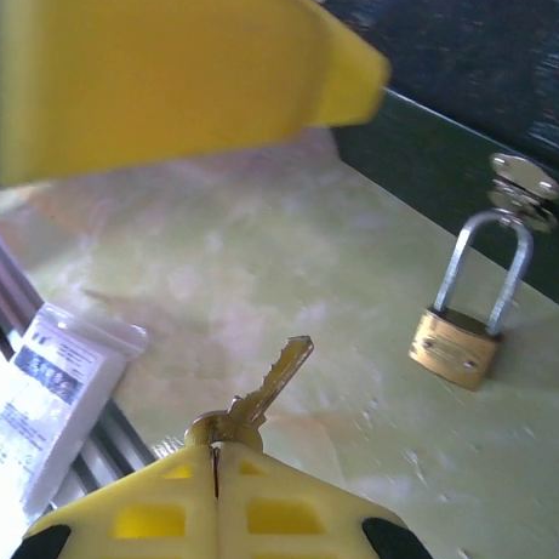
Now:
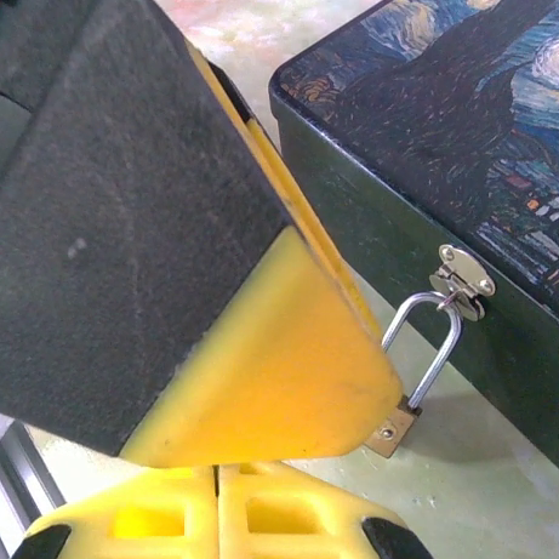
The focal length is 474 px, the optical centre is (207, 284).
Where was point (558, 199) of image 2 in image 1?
out of view
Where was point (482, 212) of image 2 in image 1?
[532, 112]
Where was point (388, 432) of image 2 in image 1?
[470, 364]
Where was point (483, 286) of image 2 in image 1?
[547, 190]
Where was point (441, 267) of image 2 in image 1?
[497, 179]
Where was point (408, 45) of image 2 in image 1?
out of view
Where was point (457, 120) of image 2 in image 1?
[497, 26]
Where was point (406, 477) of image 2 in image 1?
[498, 409]
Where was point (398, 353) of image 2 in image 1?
[473, 286]
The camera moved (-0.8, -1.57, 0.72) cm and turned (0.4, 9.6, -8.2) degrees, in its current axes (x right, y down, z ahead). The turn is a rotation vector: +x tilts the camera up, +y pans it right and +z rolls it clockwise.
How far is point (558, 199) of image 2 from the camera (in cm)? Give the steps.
Match in image 1: out of view, so can't triangulate
Depth ≈ 15.4 cm
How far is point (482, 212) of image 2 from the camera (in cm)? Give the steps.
Match in image 1: (532, 112)
Lens distortion: too large to triangulate
Depth ≈ 15.8 cm
